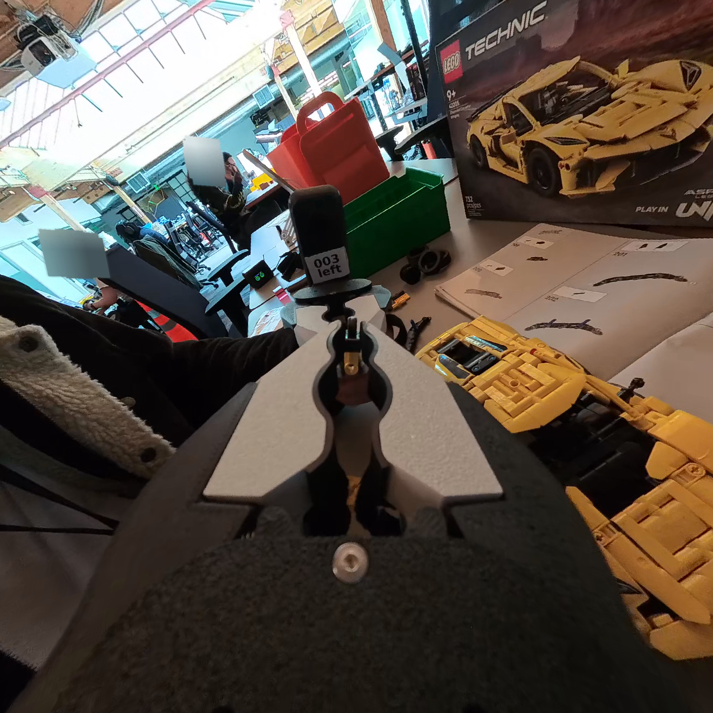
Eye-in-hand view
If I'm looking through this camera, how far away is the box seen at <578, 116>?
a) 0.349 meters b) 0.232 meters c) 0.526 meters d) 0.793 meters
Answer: a
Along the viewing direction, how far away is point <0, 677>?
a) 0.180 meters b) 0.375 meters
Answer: a
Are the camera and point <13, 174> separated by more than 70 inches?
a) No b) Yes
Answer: b
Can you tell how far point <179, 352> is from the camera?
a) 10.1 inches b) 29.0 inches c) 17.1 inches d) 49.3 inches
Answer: c
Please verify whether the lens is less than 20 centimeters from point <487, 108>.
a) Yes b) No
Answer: b
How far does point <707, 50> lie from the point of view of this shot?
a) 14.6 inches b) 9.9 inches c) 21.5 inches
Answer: b
